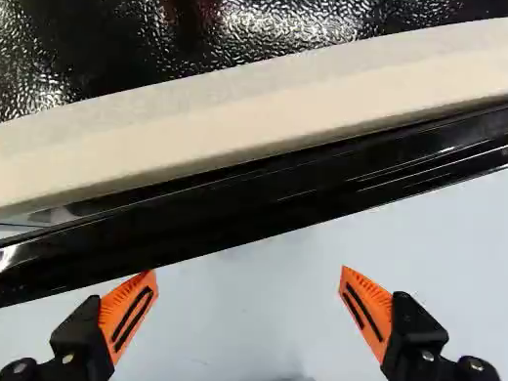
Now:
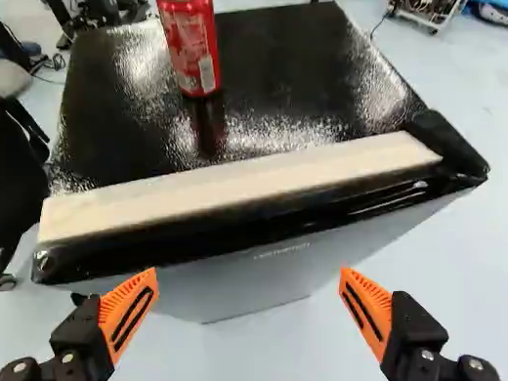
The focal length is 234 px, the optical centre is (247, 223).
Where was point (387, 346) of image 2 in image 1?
on the gripper
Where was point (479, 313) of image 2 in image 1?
[486, 240]
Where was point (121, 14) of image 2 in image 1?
out of view
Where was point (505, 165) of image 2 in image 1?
out of view
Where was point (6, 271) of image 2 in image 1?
out of view
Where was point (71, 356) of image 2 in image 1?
on the gripper
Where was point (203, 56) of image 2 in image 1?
out of view
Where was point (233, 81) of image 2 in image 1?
out of view
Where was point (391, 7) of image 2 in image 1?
out of view
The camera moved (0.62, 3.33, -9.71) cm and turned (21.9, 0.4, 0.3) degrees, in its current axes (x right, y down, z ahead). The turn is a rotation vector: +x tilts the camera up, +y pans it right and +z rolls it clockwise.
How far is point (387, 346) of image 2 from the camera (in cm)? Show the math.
In image 1: it moves with the camera, so can't triangulate
Estimated depth ≈ 11.8 cm
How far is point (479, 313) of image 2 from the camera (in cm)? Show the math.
In image 1: (486, 240)
Lens distortion: too large to triangulate
Estimated depth ≈ 94.2 cm
